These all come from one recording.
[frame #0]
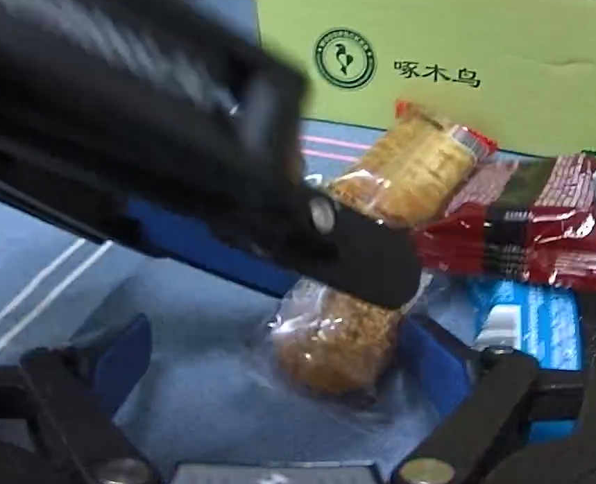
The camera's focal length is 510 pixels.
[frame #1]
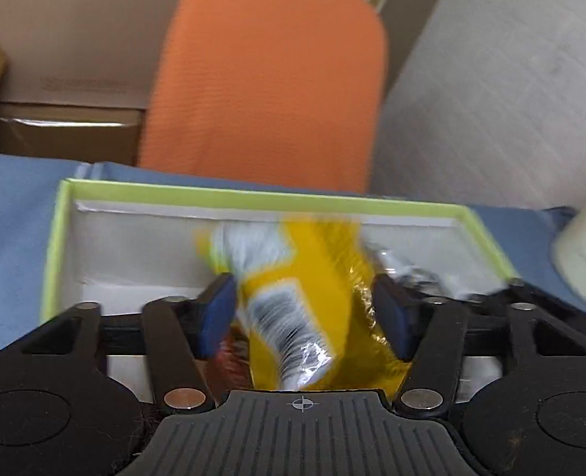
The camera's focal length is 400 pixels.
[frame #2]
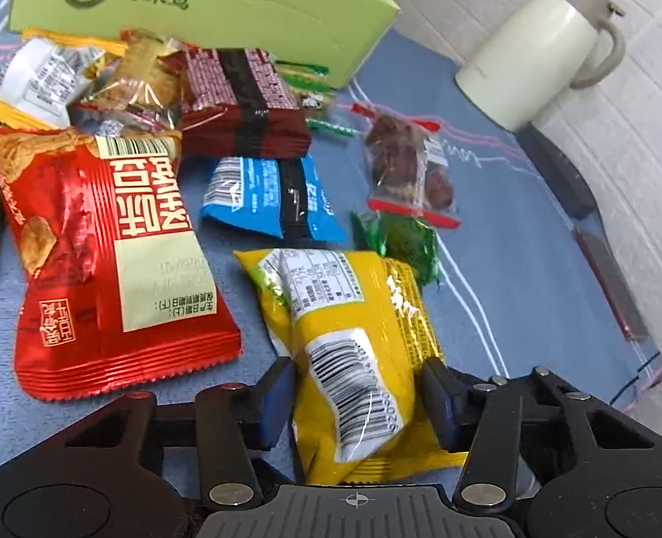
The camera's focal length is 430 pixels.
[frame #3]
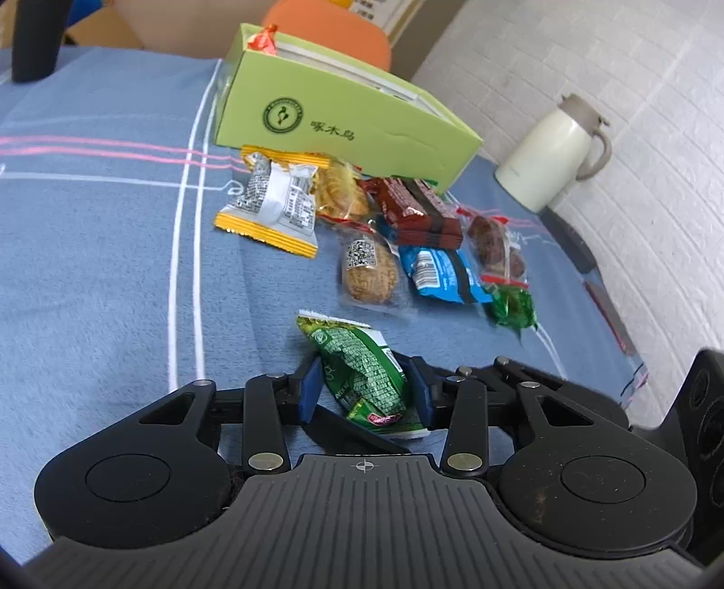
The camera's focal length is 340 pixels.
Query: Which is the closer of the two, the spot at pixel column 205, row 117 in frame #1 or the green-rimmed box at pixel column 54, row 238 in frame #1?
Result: green-rimmed box at pixel column 54, row 238 in frame #1
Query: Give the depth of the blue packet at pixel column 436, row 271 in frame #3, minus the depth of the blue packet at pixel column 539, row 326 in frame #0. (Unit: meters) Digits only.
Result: 0.108
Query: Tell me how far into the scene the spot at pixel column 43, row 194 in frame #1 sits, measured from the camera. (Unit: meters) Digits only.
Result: 0.269
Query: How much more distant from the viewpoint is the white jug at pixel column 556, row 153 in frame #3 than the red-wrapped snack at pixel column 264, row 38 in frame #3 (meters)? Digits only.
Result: 0.282
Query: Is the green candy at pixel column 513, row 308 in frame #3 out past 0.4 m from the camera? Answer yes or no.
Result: No
